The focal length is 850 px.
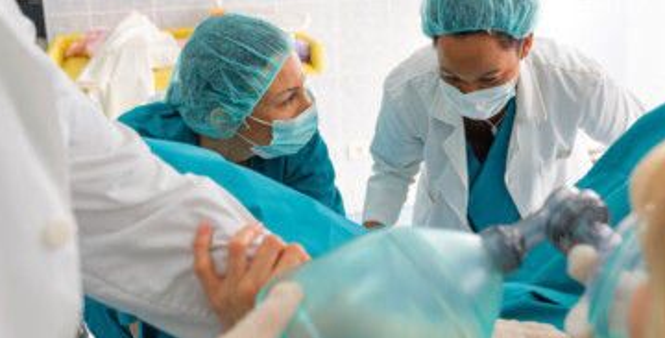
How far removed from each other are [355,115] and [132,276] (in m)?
2.74

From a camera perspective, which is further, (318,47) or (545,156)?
(318,47)

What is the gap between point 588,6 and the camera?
4.10 metres

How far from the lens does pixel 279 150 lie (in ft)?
6.53

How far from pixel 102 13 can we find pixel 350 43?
100 cm

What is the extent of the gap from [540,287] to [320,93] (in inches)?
96.0

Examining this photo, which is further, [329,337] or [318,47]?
[318,47]

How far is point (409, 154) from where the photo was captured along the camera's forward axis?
2.23m

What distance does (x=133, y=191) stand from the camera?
42.8 inches

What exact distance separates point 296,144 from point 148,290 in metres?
0.91

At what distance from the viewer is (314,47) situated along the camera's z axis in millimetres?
3291

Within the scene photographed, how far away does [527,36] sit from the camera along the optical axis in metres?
2.02

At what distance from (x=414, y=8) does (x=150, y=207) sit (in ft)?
8.91

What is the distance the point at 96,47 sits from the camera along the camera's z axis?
3.28m

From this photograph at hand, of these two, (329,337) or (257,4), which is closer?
(329,337)

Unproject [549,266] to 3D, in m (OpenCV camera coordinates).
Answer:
(0.36, 0.17, 1.40)

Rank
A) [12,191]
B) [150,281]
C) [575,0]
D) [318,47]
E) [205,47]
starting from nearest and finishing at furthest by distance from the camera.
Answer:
1. [12,191]
2. [150,281]
3. [205,47]
4. [318,47]
5. [575,0]

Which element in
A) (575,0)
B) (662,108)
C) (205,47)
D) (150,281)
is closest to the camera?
(150,281)

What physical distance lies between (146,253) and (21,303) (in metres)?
0.33

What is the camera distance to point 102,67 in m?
3.05

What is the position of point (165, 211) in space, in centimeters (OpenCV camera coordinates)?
(-21, 5, 111)

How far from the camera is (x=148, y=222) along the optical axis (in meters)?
1.10

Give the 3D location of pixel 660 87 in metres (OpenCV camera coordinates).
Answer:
(1.67, -0.41, 4.17)
